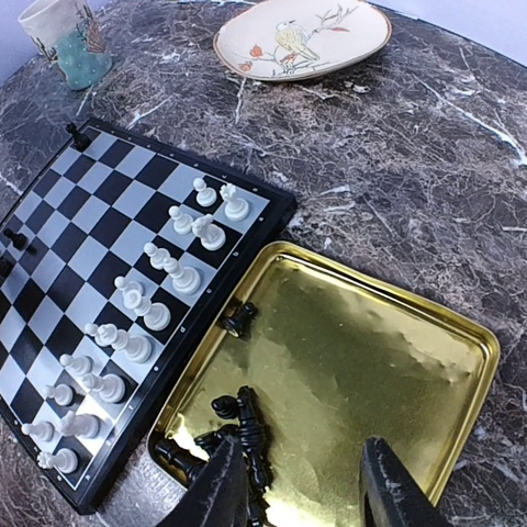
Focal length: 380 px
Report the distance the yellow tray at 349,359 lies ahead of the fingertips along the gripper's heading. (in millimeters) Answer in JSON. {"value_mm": 121}
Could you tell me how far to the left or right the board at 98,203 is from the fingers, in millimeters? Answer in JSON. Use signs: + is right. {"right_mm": -183}
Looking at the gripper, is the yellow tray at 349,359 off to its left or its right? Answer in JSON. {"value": "right"}
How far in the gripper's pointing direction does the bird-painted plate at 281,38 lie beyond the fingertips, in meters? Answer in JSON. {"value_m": 0.398}
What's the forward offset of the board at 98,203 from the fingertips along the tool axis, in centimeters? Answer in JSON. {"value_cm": 23.1}
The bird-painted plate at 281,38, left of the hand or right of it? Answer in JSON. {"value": "left"}
